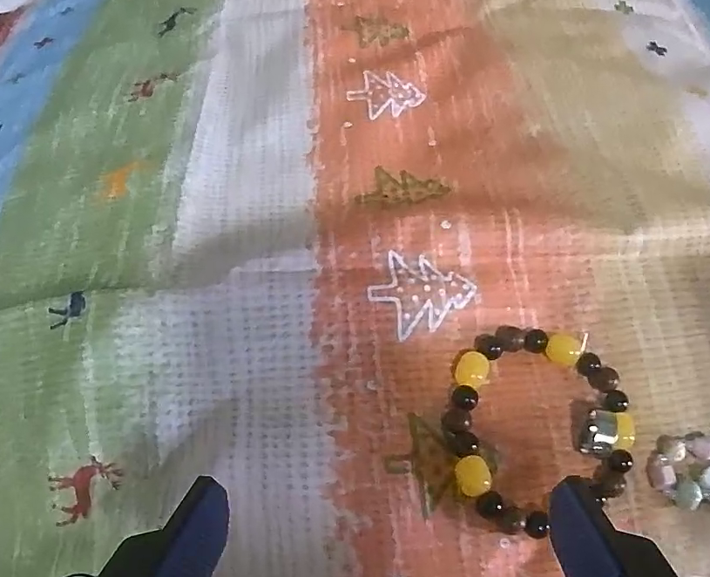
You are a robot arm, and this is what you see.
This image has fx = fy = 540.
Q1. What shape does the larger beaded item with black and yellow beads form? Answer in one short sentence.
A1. It forms a rounded loop.

Q2. What distance is the striped cloth at pixel (247,228) from the camera at? (Unit: centimeters) Digits only.
A2. 23

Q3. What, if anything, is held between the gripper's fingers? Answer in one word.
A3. Nothing

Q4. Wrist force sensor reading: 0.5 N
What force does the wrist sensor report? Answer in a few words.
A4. 0.5 N

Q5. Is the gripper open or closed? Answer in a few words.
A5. It is open.

